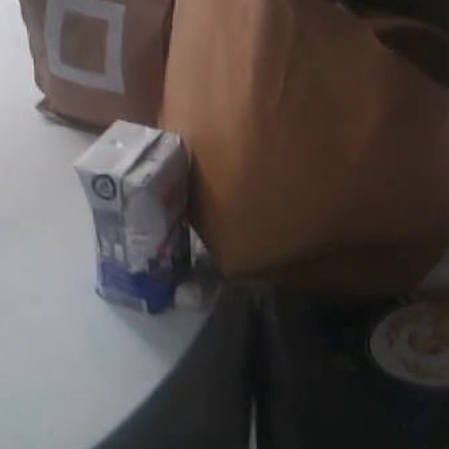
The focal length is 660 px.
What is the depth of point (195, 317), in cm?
38.3
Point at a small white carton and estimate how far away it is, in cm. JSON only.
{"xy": [132, 172], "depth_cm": 33.3}
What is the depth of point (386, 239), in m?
0.342
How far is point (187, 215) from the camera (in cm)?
38.2
